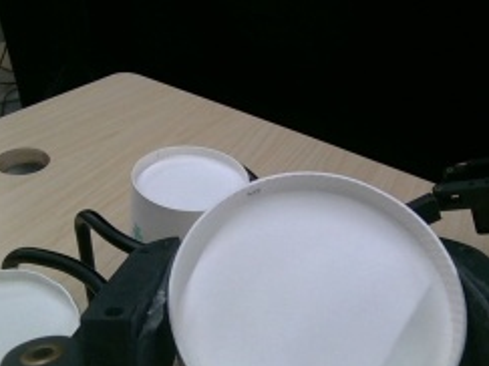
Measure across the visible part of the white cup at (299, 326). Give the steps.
Physical span ~ 5.2 cm
Edge pixels: (174, 326), (465, 326)
Apparent span = 465 - 174 = 291 px
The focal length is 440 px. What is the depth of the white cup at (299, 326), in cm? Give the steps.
Distance from the camera = focal length * physical span / apparent span = 440 * 5.2 / 291 = 7.9 cm
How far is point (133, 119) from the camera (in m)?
0.523
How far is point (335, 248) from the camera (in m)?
0.087
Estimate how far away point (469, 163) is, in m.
0.324
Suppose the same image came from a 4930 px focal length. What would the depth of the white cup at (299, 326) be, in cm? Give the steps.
Distance from the camera = focal length * physical span / apparent span = 4930 * 5.2 / 291 = 88.1 cm
